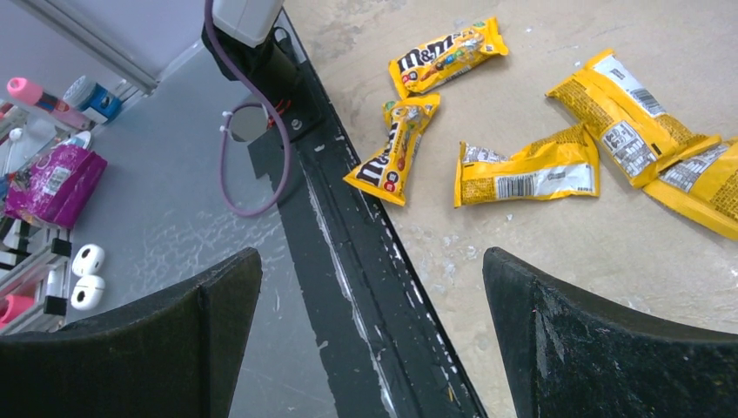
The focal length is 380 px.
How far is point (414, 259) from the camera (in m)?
0.356
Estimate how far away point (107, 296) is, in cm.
53.3
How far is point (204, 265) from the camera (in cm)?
47.0
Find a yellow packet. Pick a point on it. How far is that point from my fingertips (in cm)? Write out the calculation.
Where the fingertips would meet: pixel (371, 254), depth ~ 15.0 cm
Yellow packet: pixel (444, 58), depth ~ 40.2 cm
Forward = object depth - fingertip depth = 40.2 - 15.0 = 25.2 cm
Right of the fingertips ~ 7.4 cm
Down from the fingertips ~ -18.2 cm
Total distance = sqrt(forward**2 + right**2 + down**2) = sqrt(25.2**2 + 7.4**2 + (-18.2)**2) = 32.0 cm
